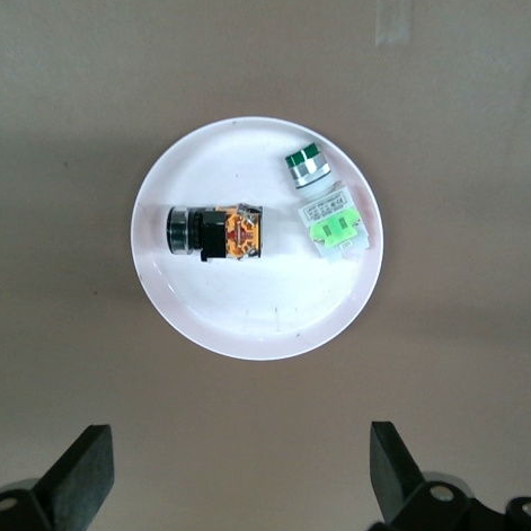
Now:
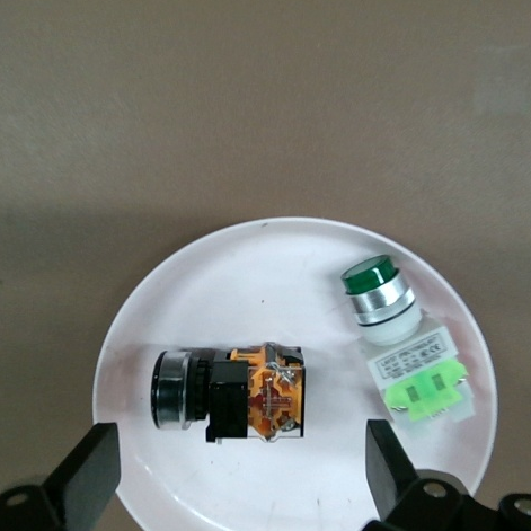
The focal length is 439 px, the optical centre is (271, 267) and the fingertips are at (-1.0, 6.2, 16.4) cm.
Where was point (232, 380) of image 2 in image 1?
[216, 223]
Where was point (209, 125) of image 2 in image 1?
[198, 54]
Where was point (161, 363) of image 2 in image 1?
[172, 213]
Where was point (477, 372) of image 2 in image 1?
[372, 220]
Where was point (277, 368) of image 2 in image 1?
[244, 214]
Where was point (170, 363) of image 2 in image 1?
[177, 213]
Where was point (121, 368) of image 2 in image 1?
[147, 219]
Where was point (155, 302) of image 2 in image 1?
[166, 177]
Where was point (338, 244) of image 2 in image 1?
[285, 136]
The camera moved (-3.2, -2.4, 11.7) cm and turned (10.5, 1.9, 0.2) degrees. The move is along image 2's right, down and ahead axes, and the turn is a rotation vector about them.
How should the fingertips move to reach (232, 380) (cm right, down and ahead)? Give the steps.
In image 1: (216, 223)
Lens distortion: small
Without the rotation = (216, 223) rotated by (-10.5, -1.9, -0.2) degrees = (201, 304)
Disparity in y = 304 - 380 = -76 px
Pixels from centre = 304 - 267 = 37 px
Depth = (focal length * move down - pixels from centre * move ahead) / disparity = (439 * (-2.4) - 37 * 11.7) / (-76) = (-1053.6 - 432.9) / (-76) = -1486.5 / (-76) = 19.6 cm
Right of the camera = (x - centre x) * depth / focal length = (232 - 271) * 19.6 / 439 = -1.7 cm
Down from the camera = (y - centre y) * depth / focal length = (380 - 267) * 19.6 / 439 = 5.0 cm
Offset = (right, down, depth) - fingertips = (-1.7, 5.0, 19.6) - (-1.0, 6.2, 16.4) = (-0.7, -1.2, 3.2) cm
Would closing now pinch that exact spot? no
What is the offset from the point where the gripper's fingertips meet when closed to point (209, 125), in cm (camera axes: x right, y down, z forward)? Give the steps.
In image 1: (198, 54)
Lens distortion: small
Without the rotation = (198, 54) rotated by (-10.5, -1.9, -0.2) degrees = (188, 146)
Disparity in x = 188 - 209 = -21 px
Pixels from centre = 188 - 271 = -83 px
Depth = (focal length * move right - pixels from centre * move ahead) / disparity = (439 * (-3.2) - (-83) * 11.7) / (-21) = (-1404.8 - (-971.1)) / (-21) = -433.7 / (-21) = 20.7 cm
Right of the camera = (x - centre x) * depth / focal length = (209 - 271) * 20.7 / 439 = -2.9 cm
Down from the camera = (y - centre y) * depth / focal length = (125 - 267) * 20.7 / 439 = -6.7 cm
Offset = (right, down, depth) - fingertips = (-2.9, -6.7, 20.7) - (-1.0, 6.2, 16.4) = (-1.9, -12.9, 4.3) cm
Would closing now pinch that exact spot? no
